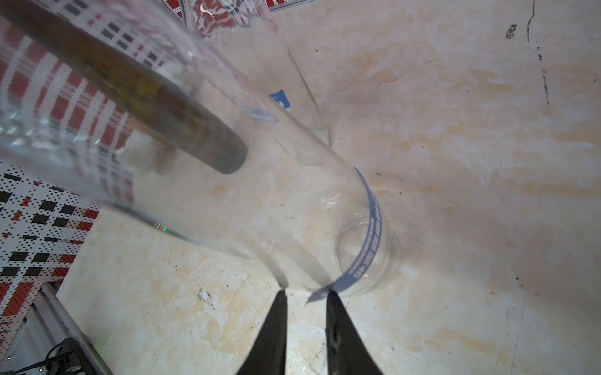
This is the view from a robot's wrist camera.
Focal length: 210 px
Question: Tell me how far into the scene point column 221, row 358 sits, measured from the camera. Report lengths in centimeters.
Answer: approximately 26.6 cm

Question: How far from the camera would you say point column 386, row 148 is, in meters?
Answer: approximately 0.269 m

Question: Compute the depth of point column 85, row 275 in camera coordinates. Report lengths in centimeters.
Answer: approximately 45.0 cm

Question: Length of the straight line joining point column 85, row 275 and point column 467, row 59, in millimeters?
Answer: approximately 771 mm

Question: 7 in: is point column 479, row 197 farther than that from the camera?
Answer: yes

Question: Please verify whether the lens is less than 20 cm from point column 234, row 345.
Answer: no

